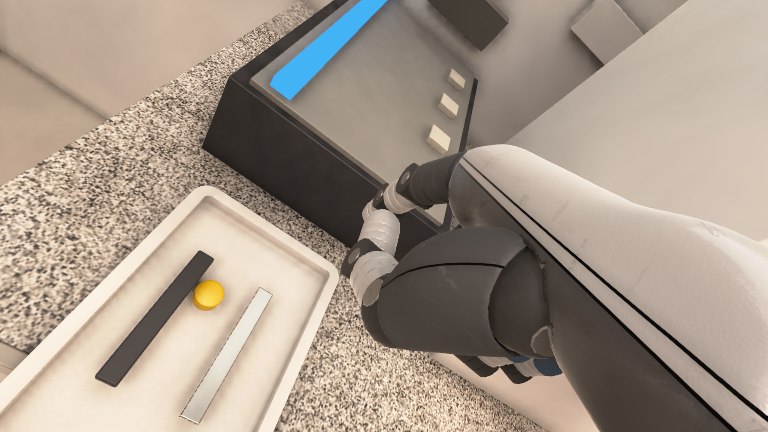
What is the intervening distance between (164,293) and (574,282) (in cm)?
40.5

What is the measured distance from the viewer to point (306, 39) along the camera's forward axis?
54.5cm

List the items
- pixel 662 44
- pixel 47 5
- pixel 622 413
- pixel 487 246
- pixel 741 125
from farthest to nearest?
1. pixel 47 5
2. pixel 662 44
3. pixel 741 125
4. pixel 487 246
5. pixel 622 413

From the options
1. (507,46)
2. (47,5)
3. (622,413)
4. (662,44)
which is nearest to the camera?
(622,413)

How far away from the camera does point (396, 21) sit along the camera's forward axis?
2.520 ft

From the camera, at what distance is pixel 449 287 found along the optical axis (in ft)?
0.354

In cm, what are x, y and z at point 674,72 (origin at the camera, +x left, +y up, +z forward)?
(-39.9, 19.7, 50.5)

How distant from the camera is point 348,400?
1.544ft

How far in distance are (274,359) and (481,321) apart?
39.9 cm

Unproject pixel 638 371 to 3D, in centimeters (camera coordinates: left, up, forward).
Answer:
(-4.7, -2.8, 6.7)

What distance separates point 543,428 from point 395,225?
2.064 feet

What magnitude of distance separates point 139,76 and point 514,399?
4.484ft

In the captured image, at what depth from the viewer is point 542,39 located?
0.809 meters

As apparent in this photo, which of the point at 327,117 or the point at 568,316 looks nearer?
the point at 568,316

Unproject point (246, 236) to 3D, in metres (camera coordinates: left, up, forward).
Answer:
(0.186, -0.028, 0.497)

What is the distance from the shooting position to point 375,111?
1.828 ft

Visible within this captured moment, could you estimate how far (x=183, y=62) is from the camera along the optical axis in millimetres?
1094

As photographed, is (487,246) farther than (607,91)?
No

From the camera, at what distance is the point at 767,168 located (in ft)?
1.081

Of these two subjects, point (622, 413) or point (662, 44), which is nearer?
point (622, 413)

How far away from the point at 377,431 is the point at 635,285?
1.577ft

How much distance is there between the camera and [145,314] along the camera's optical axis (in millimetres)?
387

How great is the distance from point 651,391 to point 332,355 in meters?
0.465
